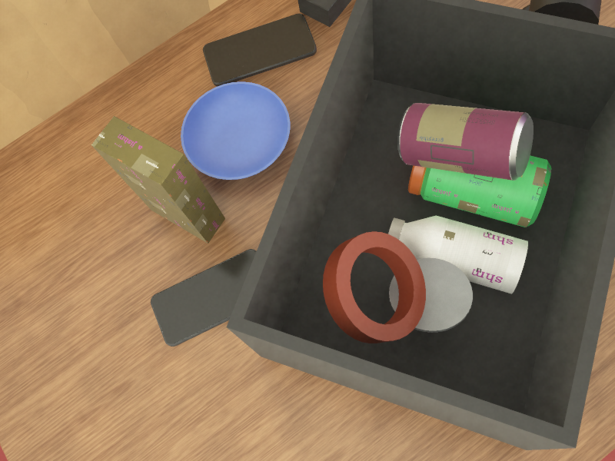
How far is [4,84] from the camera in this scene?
756mm

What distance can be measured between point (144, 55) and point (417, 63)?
15.35 inches

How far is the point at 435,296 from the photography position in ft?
2.071

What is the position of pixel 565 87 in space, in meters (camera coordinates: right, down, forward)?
(0.292, -0.162, 0.686)

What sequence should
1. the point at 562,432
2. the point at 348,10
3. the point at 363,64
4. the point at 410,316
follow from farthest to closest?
the point at 348,10 → the point at 363,64 → the point at 410,316 → the point at 562,432

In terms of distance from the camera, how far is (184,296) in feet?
2.367

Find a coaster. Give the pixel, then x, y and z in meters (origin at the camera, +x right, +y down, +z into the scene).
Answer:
(440, 295), at (0.138, 0.068, 0.631)

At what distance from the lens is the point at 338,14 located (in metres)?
0.844

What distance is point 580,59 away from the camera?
0.638 m

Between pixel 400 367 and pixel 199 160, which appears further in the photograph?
pixel 199 160

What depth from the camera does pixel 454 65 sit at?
719mm

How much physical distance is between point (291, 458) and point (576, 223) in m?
0.398

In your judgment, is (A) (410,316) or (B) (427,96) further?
(B) (427,96)

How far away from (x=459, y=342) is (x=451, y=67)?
1.059ft

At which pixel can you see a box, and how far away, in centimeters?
(160, 178), 58.9 centimeters

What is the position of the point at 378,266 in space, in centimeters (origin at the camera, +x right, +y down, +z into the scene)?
(8.4, 4.2, 71.3)

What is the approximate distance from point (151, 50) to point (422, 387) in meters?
0.619

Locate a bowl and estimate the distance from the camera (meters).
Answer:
(235,131), 0.798 meters

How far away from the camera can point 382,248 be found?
0.601 meters

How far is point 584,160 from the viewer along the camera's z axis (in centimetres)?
71.5
